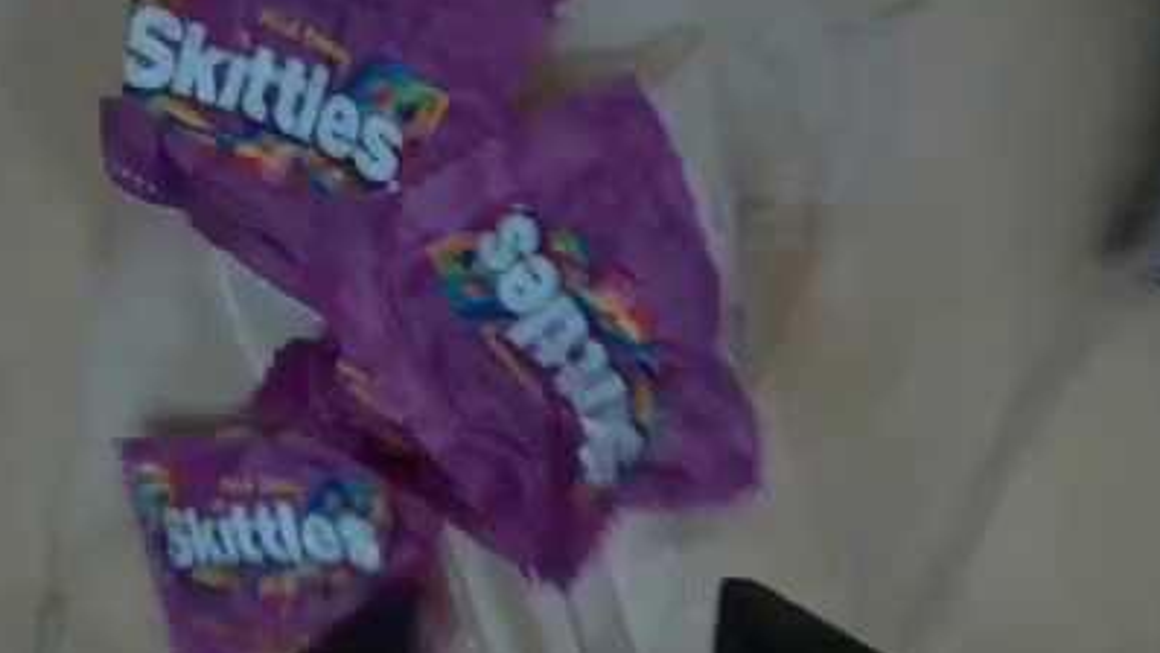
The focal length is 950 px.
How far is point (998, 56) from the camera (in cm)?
17.4
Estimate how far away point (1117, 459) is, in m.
0.19
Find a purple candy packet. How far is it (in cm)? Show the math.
Location: (523, 307)
Edge pixels: (461, 157), (638, 505)
Size in pixels = √((638 - 461)² + (505 - 157)²) = 390 px
Physical size ≈ 7.4 cm
Distance = focal length × physical size / size in pixels = 950 × 7.4 / 390 = 18.0 cm
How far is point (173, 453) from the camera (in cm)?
22.1
